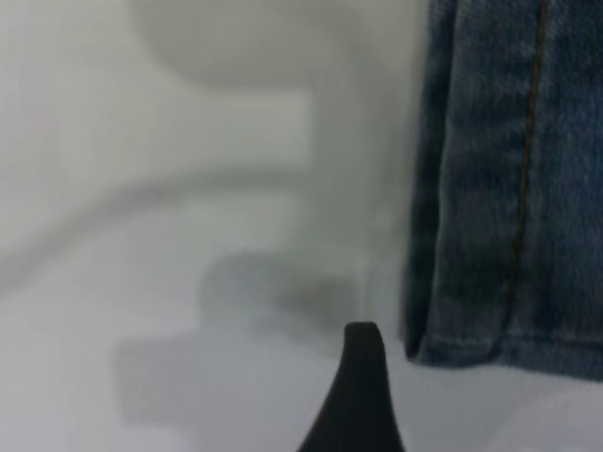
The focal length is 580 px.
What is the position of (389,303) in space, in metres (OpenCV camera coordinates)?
(0.020, 0.017, 0.141)

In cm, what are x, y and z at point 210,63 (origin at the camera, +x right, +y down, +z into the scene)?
(-2.2, -3.8, 12.9)

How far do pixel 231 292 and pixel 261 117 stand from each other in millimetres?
43

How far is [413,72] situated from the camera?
0.127 metres

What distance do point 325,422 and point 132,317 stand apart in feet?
0.241

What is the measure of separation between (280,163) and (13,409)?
3.77 inches

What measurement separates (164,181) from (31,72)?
0.124 ft

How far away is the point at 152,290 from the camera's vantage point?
5.63 inches

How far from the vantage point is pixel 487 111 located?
122 mm

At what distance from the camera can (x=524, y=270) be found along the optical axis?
127mm

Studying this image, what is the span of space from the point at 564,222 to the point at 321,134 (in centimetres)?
5.5

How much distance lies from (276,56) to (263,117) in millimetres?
13

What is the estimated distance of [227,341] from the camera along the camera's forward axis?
145 millimetres

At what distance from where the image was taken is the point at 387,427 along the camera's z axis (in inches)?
3.43

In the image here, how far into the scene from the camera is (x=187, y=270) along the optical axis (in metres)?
0.141

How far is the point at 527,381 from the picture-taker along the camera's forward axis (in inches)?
5.59

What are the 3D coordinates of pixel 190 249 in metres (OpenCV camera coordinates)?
(-0.028, 0.004, 0.140)

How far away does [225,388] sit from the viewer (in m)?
0.148
